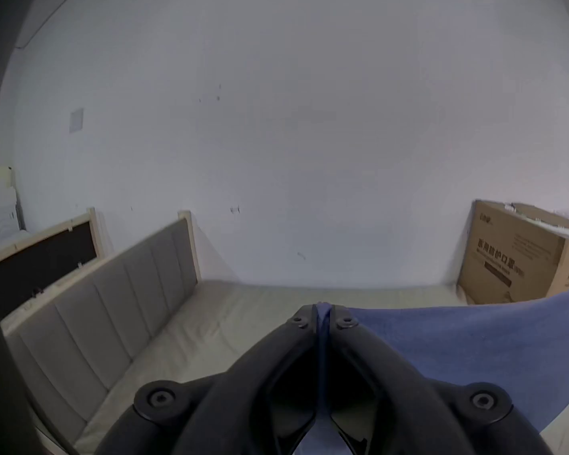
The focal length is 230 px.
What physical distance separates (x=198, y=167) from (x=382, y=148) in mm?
897

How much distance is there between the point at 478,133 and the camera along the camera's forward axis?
78.7cm

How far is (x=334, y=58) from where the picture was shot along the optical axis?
2.677 ft

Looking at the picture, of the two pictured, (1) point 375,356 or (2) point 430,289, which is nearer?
(1) point 375,356

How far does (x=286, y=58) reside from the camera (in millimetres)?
850

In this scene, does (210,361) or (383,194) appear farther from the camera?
(383,194)

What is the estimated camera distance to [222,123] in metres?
0.990

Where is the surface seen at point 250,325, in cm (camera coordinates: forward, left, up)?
(89.0, 14.9, -40.5)

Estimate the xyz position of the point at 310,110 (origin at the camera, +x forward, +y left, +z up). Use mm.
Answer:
(913, -102, 517)

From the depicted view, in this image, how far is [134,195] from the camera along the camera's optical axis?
119.1 cm

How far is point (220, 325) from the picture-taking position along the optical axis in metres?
0.884

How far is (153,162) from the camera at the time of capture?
1108 mm

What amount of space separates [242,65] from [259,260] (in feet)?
3.190

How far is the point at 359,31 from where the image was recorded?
74.6cm

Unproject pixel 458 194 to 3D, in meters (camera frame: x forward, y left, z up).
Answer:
(0.909, -0.871, 0.158)

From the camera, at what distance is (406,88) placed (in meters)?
0.800

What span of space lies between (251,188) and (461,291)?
1.234m

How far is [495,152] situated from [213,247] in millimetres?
1620

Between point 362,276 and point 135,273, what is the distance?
1.035m

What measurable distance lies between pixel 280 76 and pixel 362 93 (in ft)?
1.258

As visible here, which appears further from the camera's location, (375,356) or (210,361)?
(210,361)
